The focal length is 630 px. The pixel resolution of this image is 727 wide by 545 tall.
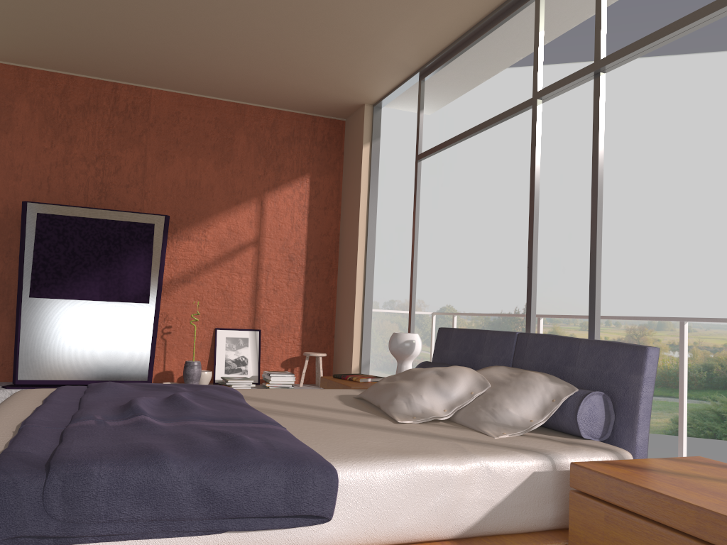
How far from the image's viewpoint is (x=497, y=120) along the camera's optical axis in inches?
170

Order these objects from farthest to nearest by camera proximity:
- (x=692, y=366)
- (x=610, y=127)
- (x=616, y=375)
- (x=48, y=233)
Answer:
(x=610, y=127), (x=692, y=366), (x=48, y=233), (x=616, y=375)

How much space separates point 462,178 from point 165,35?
19.0 metres

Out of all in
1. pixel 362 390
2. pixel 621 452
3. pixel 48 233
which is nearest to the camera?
pixel 621 452

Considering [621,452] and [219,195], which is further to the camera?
[219,195]

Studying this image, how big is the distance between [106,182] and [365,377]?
340 cm

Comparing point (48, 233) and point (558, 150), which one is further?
point (558, 150)

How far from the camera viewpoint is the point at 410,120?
24046 millimetres

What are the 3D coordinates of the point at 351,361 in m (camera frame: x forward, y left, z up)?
(6.21, 0.12, -0.88)

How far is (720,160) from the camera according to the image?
20.6 meters

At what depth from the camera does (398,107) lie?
6.46m

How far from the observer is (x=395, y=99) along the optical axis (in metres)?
6.23

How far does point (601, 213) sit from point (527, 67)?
2126 cm

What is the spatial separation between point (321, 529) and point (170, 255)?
4.81m

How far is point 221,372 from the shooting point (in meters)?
6.21

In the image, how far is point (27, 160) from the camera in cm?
576

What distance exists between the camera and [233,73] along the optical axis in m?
5.74

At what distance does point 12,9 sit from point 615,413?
492 cm

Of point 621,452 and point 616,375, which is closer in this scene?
point 621,452

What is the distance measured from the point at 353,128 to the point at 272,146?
0.88 meters

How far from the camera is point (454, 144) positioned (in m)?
4.90

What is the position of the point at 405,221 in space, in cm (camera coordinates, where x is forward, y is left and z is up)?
(2378, -160, 192)

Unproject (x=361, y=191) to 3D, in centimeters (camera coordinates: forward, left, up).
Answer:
(632, 2, 82)
